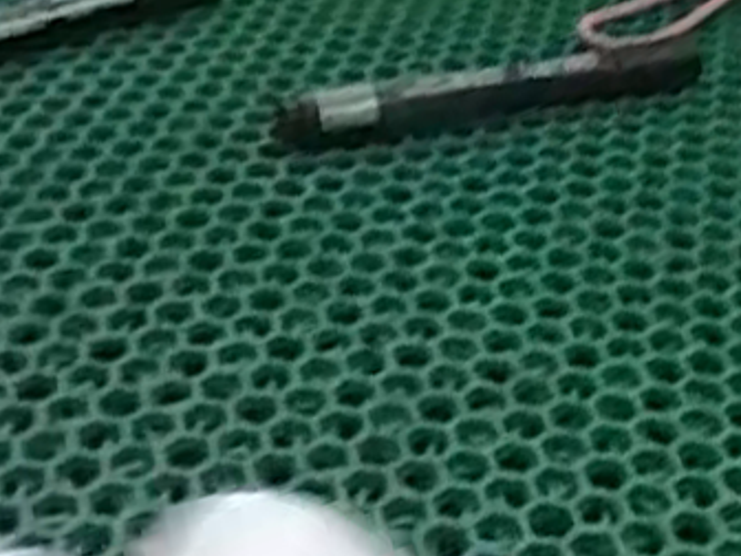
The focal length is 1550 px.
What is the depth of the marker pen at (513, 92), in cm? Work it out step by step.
Edge pixels: (274, 126), (700, 63)
Physical size parallel to the image plane ≈ 13.4 cm
Size in the image = √((700 - 274)² + (126 - 63)²) = 431 px
Depth = focal length × physical size / size in the image = 1550 × 13.4 / 431 = 48.2 cm
